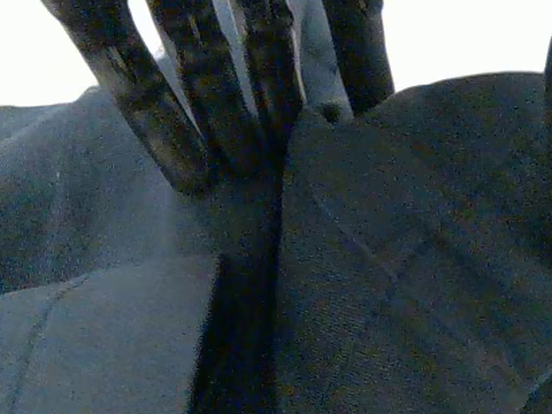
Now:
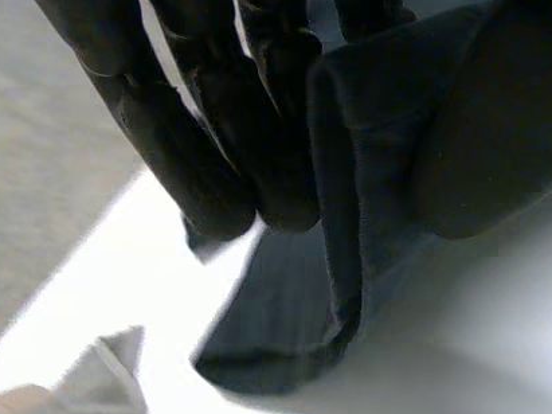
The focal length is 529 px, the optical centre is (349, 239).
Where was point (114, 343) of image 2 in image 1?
out of view
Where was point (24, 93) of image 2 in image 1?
out of view
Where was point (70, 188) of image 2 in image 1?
out of view
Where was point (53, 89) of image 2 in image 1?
out of view
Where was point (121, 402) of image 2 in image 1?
out of view
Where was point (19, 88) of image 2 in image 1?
out of view
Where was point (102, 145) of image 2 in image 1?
out of view
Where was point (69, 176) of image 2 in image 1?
out of view
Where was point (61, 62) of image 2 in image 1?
out of view
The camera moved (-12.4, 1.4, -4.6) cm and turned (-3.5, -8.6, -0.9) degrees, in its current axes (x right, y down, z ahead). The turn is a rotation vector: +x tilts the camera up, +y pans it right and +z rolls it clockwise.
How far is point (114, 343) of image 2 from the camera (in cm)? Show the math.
Match in image 1: out of view, so can't triangulate
Depth by eye ~ 39.5 cm
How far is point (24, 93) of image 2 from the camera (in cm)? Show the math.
Match in image 1: out of view, so can't triangulate
Depth by eye ~ 58.8 cm
